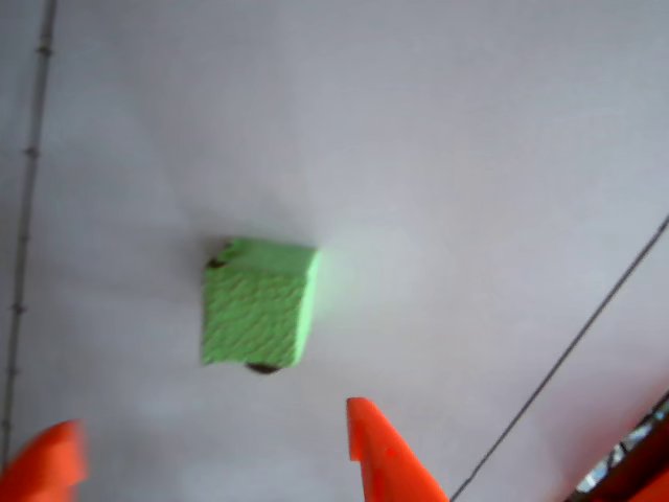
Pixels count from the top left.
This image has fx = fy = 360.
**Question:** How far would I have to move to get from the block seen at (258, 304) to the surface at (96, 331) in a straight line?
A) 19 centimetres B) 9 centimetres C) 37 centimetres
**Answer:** B)

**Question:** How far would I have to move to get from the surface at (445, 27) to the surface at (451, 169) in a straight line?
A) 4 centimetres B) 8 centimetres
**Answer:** A)

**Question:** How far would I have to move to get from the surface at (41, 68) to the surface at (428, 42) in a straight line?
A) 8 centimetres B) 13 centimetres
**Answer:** B)

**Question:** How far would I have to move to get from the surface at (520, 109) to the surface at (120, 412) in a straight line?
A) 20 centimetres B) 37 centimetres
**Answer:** A)

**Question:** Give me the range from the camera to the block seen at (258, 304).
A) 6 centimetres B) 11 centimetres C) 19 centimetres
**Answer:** B)

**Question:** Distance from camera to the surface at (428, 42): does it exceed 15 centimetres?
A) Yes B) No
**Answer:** B)

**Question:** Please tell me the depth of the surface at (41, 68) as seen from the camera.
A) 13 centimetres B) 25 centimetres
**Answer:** A)

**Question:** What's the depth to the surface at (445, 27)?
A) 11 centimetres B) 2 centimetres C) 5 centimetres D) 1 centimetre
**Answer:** A)

